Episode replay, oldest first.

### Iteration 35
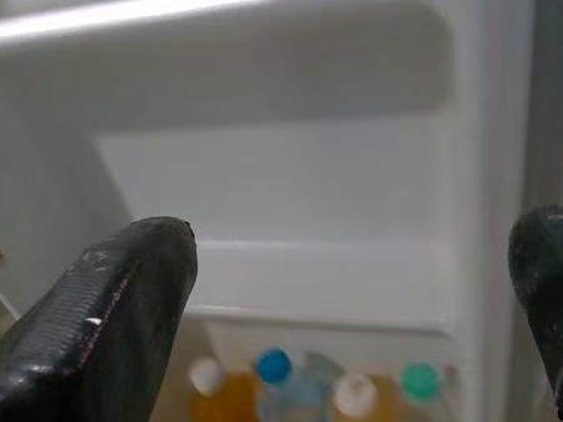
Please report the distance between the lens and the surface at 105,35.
~27.5 cm
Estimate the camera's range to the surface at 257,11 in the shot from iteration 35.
~23.8 cm

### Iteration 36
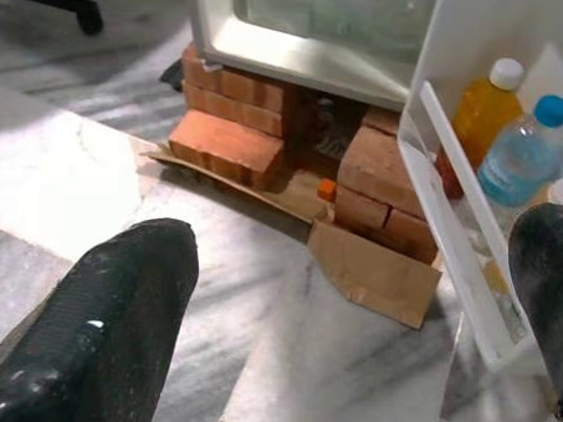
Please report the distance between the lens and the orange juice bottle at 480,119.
~48.7 cm
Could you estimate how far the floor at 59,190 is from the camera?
~96.6 cm
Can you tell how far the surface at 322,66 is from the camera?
~80.6 cm
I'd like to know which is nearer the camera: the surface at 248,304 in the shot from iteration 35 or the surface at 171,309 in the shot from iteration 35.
the surface at 171,309 in the shot from iteration 35
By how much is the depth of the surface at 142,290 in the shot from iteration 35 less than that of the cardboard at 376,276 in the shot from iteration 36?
74.8 cm
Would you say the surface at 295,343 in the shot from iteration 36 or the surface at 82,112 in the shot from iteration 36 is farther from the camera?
the surface at 82,112 in the shot from iteration 36
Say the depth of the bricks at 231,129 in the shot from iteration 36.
~95.1 cm
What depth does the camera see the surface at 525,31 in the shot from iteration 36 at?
~47.7 cm
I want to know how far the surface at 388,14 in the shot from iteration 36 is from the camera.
~75.8 cm
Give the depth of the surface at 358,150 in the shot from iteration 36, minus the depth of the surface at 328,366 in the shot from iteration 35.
29.4 cm
